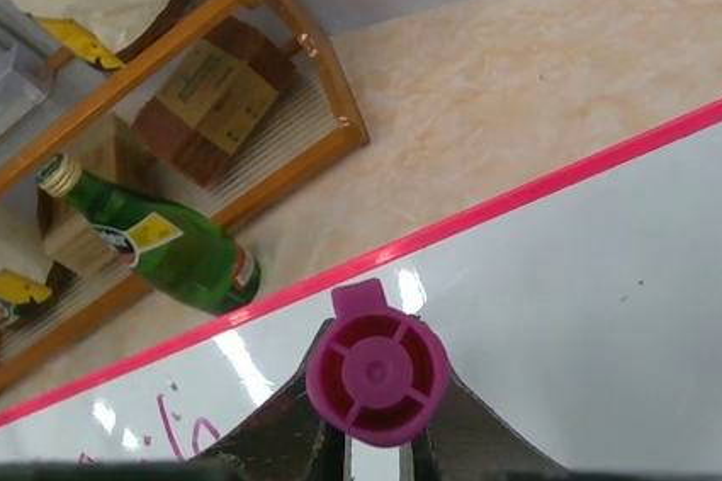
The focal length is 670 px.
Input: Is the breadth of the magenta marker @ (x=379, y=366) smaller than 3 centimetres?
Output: yes
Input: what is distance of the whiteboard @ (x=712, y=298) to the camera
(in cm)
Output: Its depth is about 19 centimetres.
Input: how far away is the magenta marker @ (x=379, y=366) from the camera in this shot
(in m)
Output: Its depth is about 0.09 metres.
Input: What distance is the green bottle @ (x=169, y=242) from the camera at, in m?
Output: The camera is 0.49 metres from the green bottle @ (x=169, y=242).
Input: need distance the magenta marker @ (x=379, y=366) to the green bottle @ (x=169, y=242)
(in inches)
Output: They're about 17 inches apart.
